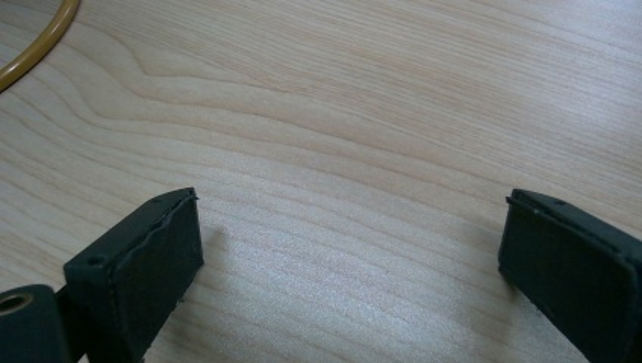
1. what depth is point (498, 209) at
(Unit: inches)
4.1 inches.
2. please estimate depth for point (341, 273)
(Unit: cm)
9.5 centimetres.
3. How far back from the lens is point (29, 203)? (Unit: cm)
10.6 centimetres.
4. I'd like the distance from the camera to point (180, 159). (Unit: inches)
4.5 inches.
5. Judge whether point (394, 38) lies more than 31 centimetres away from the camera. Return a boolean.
False
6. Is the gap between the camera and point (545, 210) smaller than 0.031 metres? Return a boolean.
False
